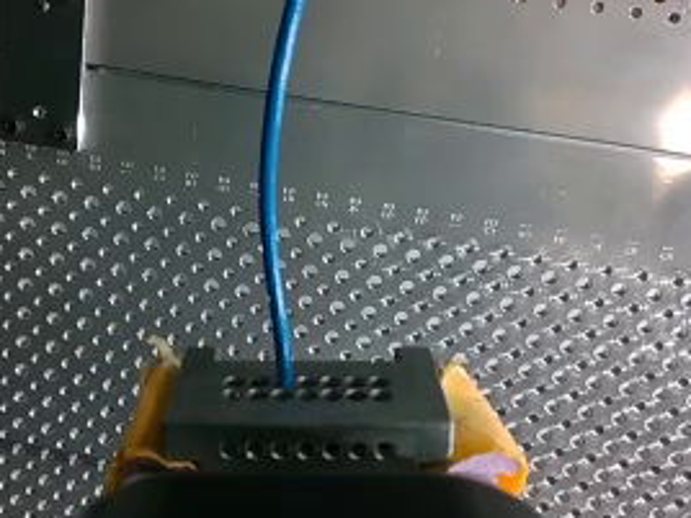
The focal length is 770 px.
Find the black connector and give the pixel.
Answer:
(308, 408)

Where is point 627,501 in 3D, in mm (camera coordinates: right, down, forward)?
(178, 154, 501)

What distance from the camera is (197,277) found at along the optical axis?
47.9 cm

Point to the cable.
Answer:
(269, 189)

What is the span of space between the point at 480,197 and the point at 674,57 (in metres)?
0.122

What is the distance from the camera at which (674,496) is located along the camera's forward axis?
1.635 ft

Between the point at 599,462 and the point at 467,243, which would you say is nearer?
the point at 467,243

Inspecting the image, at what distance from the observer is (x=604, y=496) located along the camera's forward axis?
1.645 ft

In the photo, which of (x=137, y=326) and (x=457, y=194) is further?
(x=137, y=326)

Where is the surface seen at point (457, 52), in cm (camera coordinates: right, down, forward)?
(6.1, -11.3, 43.7)

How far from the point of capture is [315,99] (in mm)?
448

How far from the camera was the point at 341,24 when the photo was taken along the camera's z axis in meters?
0.437

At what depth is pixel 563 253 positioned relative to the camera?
0.463 m

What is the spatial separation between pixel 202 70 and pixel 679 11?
25.9 cm

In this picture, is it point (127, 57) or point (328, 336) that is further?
point (328, 336)

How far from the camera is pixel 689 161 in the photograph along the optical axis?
446 mm

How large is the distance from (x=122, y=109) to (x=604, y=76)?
0.273 m

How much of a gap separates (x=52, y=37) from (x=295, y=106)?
14.5 cm

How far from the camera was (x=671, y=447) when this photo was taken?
490mm
